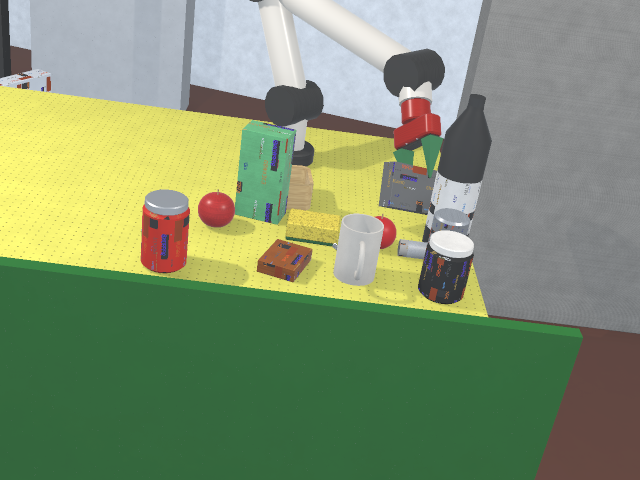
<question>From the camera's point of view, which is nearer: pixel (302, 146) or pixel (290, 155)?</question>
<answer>Pixel (290, 155).</answer>
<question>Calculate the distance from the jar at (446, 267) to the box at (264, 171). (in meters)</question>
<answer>0.41 m.</answer>
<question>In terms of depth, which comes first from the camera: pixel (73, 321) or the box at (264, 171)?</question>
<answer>Pixel (73, 321).</answer>
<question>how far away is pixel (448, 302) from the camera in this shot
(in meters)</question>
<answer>1.45 m.</answer>
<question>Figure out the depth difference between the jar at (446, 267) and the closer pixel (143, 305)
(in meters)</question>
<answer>0.41 m.</answer>
